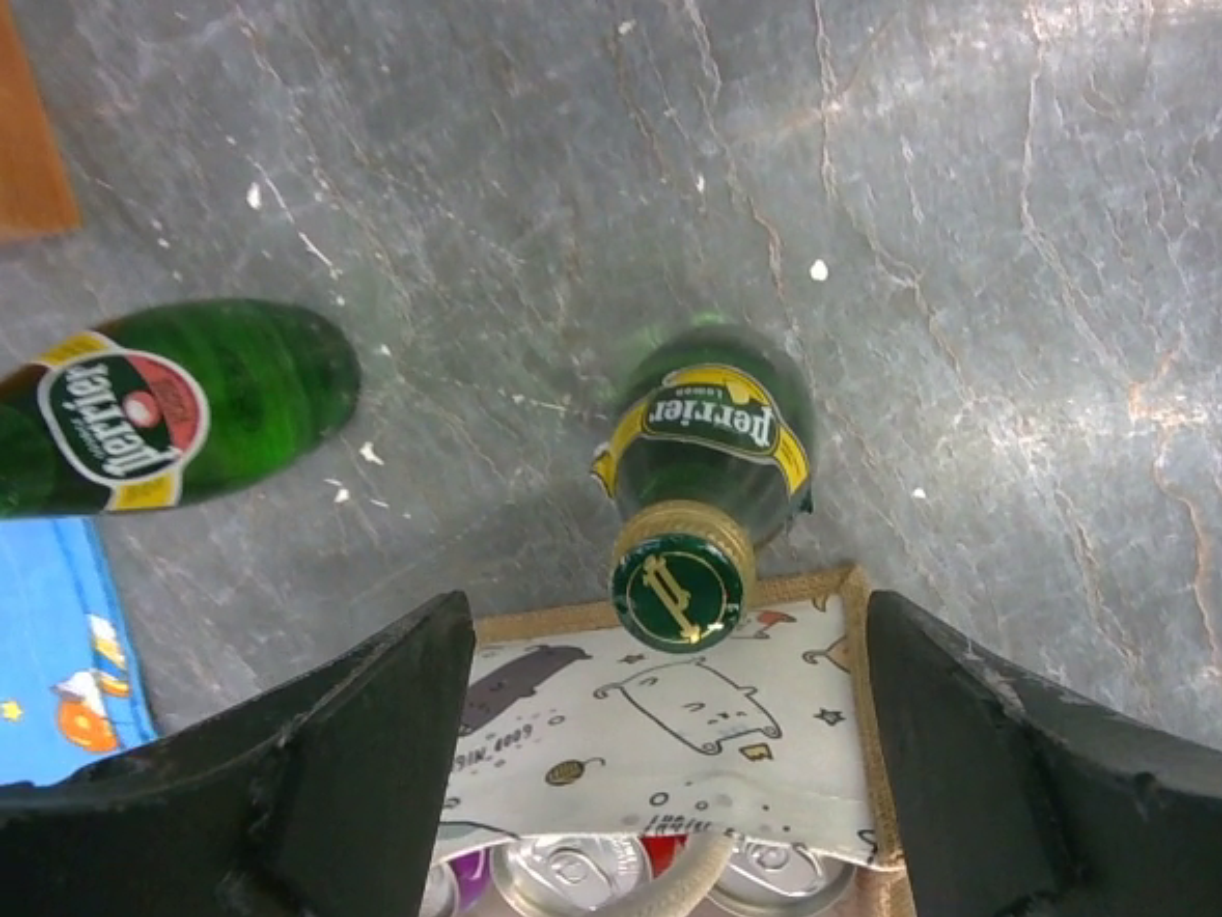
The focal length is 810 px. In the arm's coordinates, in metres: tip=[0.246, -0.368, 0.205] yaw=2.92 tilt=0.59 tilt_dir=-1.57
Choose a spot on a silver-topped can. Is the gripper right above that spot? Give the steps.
Silver-topped can: pixel (550, 880)
Spot straight below the gripper: (663, 601)
Offset right in the picture ≈ -0.049 m
Offset up in the picture ≈ -0.136 m
Picture right, in the arm's axes = (cos(yaw), sin(yaw)) = (cos(2.92), sin(2.92)) = (-0.976, 0.220)
Picture up, in the arm's axes = (-sin(yaw), cos(yaw)) = (-0.220, -0.976)
Move = offset right · picture right + offset up · picture up = -0.049 · (-0.976, 0.220) + (-0.136) · (-0.220, -0.976) = (0.078, 0.122) m
Target = tip + move = (0.246, -0.368) + (0.078, 0.122) = (0.324, -0.246) m
Distance to move = √(0.078² + 0.122²) = 0.145 m
Lined up (within 0.02 m)? 0.145 ≥ 0.02, so no
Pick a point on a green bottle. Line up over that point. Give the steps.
Green bottle: pixel (169, 405)
Spot straight below the gripper: (663, 601)
Offset right in the picture ≈ -0.157 m
Offset up in the picture ≈ 0.019 m
Picture right, in the arm's axes = (cos(yaw), sin(yaw)) = (cos(2.92), sin(2.92)) = (-0.976, 0.220)
Picture up, in the arm's axes = (-sin(yaw), cos(yaw)) = (-0.220, -0.976)
Move = offset right · picture right + offset up · picture up = -0.157 · (-0.976, 0.220) + 0.019 · (-0.220, -0.976) = (0.149, -0.053) m
Target = tip + move = (0.246, -0.368) + (0.149, -0.053) = (0.395, -0.421) m
Distance to move = √(0.149² + (-0.053)²) = 0.158 m
Lined up to begin with (within 0.02 m)? 0.158 ≥ 0.02, so no
